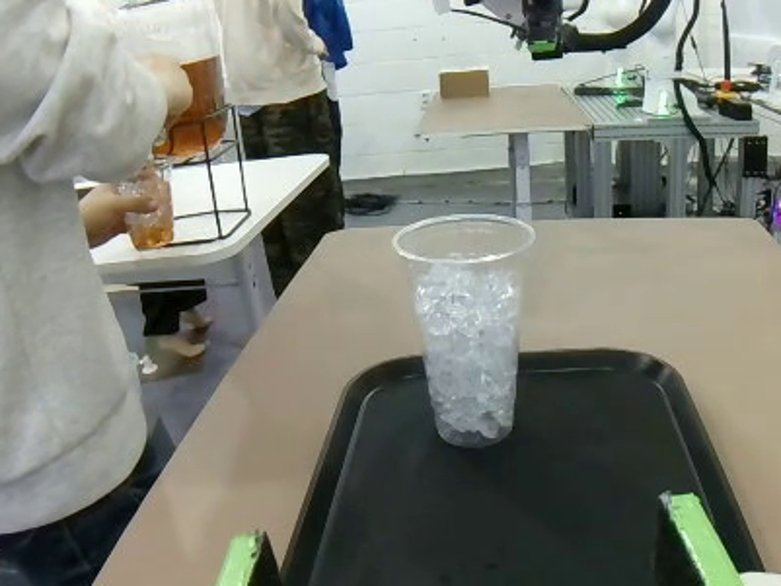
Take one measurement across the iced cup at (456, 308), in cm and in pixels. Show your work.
Real span ≈ 15.7 cm
Opposite edges: (441, 437), (467, 217)
Span in the image = sqrt((467 - 441)^2 + (437 - 217)^2) = 222 px
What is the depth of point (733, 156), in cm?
258.0
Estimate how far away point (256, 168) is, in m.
1.311
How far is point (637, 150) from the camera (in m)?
2.798
